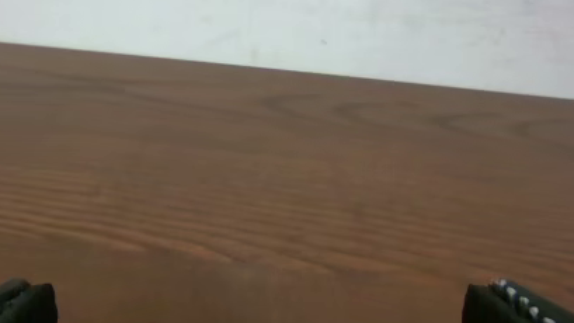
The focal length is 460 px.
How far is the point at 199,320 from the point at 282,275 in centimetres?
6.5

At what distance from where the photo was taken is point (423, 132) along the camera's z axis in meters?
0.51

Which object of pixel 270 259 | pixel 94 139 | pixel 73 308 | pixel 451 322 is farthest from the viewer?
pixel 94 139

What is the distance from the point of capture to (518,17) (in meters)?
0.56

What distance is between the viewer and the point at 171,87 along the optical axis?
1.775ft

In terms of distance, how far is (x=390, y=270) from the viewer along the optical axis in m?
0.34

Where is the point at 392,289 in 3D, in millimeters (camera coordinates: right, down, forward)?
(72, 88, 319)

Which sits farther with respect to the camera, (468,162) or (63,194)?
(468,162)

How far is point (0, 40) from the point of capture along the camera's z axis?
60.8 cm

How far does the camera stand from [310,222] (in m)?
0.37

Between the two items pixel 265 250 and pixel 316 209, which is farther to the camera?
pixel 316 209

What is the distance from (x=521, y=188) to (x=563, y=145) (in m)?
0.12

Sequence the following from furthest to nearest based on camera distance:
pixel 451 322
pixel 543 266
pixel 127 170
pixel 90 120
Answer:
pixel 90 120
pixel 127 170
pixel 543 266
pixel 451 322

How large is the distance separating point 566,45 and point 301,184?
0.41 metres

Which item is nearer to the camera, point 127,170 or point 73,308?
point 73,308

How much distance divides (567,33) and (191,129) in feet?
1.54

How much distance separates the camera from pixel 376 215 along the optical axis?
1.254ft

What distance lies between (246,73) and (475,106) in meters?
0.29

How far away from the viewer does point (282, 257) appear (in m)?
0.33

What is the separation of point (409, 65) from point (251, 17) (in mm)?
213

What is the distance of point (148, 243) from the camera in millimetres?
330

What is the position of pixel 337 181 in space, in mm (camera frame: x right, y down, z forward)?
(45, 18, 416)

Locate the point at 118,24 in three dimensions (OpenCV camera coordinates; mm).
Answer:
(-224, -182, 589)
